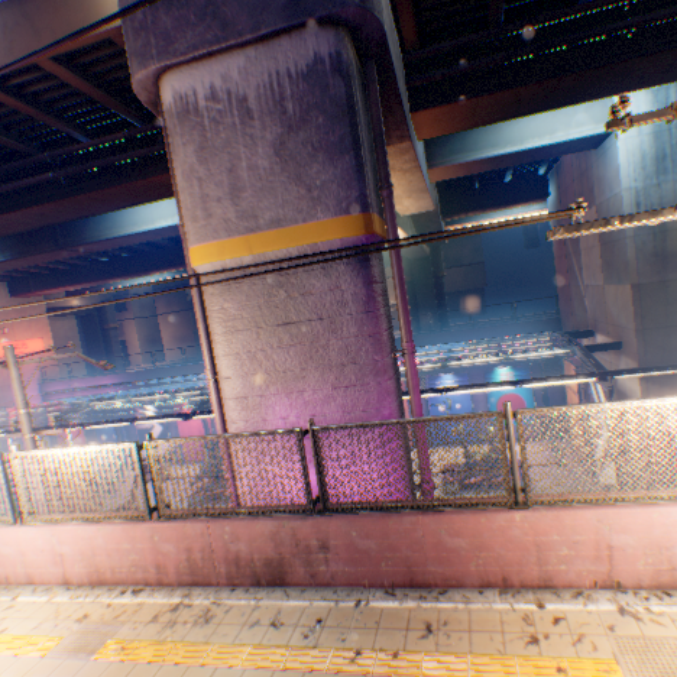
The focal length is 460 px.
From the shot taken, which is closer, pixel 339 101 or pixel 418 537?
pixel 418 537

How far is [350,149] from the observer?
23.4 feet

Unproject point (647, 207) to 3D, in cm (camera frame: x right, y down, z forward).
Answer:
(971, -411, 1435)

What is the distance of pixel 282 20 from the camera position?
703 centimetres

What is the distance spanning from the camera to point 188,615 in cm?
613

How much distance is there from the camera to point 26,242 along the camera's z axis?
67.5ft

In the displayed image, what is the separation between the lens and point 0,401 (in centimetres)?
3332

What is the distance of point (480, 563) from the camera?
562 cm

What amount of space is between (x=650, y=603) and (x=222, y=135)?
8.56 m

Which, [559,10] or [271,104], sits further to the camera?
[559,10]

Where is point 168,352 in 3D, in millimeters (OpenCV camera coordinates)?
(-20661, 1690, 57115)

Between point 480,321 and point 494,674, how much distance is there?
142 feet

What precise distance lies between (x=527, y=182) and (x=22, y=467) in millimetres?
25916

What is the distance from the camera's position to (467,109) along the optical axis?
10.9 meters

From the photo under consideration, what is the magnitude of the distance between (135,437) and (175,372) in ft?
20.6

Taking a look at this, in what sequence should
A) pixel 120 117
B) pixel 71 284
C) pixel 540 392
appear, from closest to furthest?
1. pixel 120 117
2. pixel 540 392
3. pixel 71 284

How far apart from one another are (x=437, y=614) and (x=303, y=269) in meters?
5.16

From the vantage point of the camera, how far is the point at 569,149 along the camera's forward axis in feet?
52.1

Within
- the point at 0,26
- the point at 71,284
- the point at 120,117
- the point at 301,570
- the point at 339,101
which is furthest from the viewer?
the point at 71,284

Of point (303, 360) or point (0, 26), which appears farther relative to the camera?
point (0, 26)

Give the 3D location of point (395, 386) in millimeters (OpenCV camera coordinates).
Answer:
(1001, 838, 7958)

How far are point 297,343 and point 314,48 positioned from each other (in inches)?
177

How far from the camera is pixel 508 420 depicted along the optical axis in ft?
18.0
